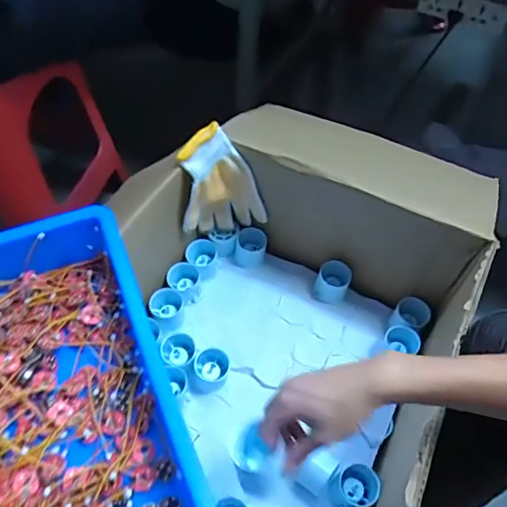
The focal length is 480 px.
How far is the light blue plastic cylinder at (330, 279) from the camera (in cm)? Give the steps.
Endpoints: (340, 260), (324, 303)
Physical size ≈ 7.5 cm
Size in pixels = √((340 - 324)² + (303 - 260)²) = 46 px
Depth = focal length × physical size / size in pixels = 480 × 7.5 / 46 = 78.3 cm
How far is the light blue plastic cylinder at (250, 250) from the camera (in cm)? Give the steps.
Endpoints: (250, 227), (250, 268)
Physical size ≈ 7.1 cm
Size in pixels = 268 - 227 = 41 px
Depth = focal length × physical size / size in pixels = 480 × 7.1 / 41 = 83.1 cm
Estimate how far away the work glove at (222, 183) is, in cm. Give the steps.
Endpoints: (213, 120), (213, 230)
Physical size ≈ 16.6 cm
Size in pixels = 230 - 120 = 110 px
Depth = focal length × physical size / size in pixels = 480 × 16.6 / 110 = 72.4 cm
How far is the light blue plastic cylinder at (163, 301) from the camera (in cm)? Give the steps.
Endpoints: (148, 303), (183, 303)
Physical size ≈ 5.5 cm
Size in pixels = 183 - 148 = 35 px
Depth = focal length × physical size / size in pixels = 480 × 5.5 / 35 = 75.4 cm
